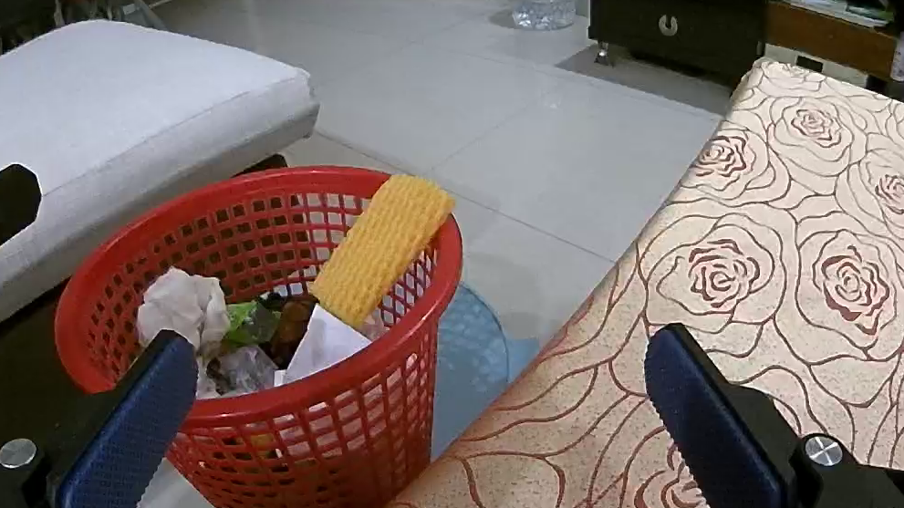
Lengthwise, the yellow sponge at pixel (408, 212) comes in at around 7.9 centimeters.
Measured from the camera, the closer of the rose-patterned cloth at pixel (838, 200) and the yellow sponge at pixel (408, 212) is the yellow sponge.
Measured from the camera, the red basket at pixel (306, 459) is 21.8 centimeters away.
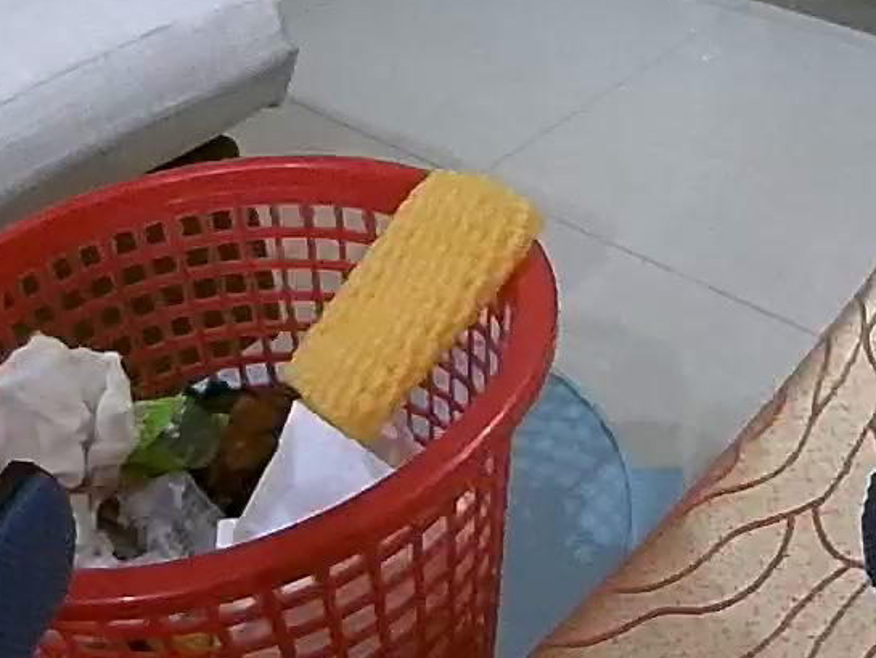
Measured from the camera, the yellow sponge at pixel (455, 238) is 26.9 centimeters away.
